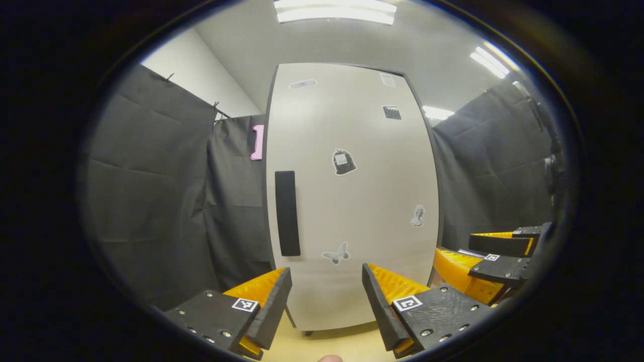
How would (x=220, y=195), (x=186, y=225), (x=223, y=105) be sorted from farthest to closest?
(x=223, y=105) → (x=220, y=195) → (x=186, y=225)

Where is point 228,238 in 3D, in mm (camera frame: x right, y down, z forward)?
(-611, 409, 872)

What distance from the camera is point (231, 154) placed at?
108.6 cm

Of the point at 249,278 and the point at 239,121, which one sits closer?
the point at 249,278

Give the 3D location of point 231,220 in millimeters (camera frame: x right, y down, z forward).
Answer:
(-589, 274, 915)

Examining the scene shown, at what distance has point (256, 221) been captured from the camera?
958mm

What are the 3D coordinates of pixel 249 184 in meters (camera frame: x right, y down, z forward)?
(-0.497, 0.005, 1.041)

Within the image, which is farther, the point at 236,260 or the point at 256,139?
the point at 256,139

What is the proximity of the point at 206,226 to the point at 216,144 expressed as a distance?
727mm

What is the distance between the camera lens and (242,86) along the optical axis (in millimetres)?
2144

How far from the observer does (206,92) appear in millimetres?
1281

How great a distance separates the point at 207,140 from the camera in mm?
1036

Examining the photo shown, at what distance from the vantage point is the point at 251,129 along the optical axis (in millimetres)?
1199

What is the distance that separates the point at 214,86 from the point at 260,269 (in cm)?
245.4

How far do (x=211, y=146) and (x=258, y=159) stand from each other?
1.466ft

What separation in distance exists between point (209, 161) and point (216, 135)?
0.29 metres

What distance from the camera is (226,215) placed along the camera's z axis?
91.7cm

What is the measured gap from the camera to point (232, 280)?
79.7cm

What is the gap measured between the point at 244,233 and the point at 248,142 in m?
0.79

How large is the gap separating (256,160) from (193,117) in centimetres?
69.8

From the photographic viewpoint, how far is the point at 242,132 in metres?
1.18

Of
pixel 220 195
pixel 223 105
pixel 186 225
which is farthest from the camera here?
pixel 223 105

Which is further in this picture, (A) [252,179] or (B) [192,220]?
(A) [252,179]
